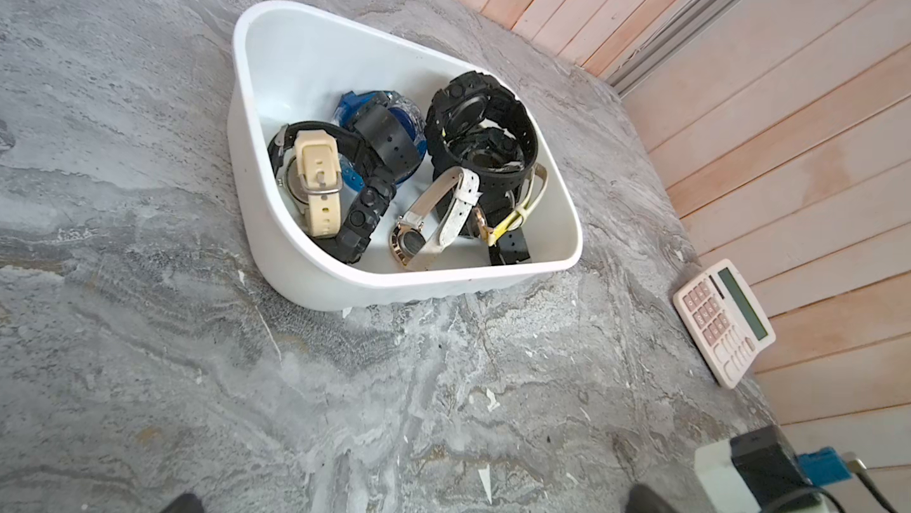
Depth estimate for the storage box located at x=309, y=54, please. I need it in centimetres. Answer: 25.9 cm
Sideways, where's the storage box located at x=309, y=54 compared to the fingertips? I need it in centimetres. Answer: 6.4 cm to the left
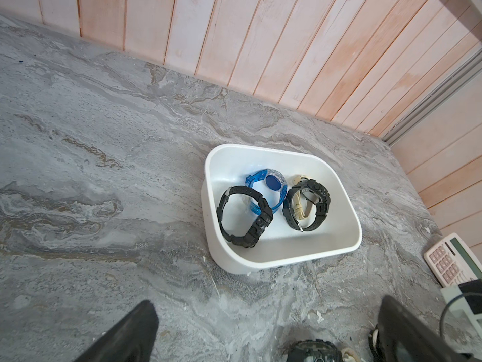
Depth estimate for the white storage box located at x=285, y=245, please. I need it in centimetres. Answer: 34.1 cm
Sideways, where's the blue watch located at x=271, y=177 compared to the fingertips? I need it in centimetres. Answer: 0.7 cm to the right
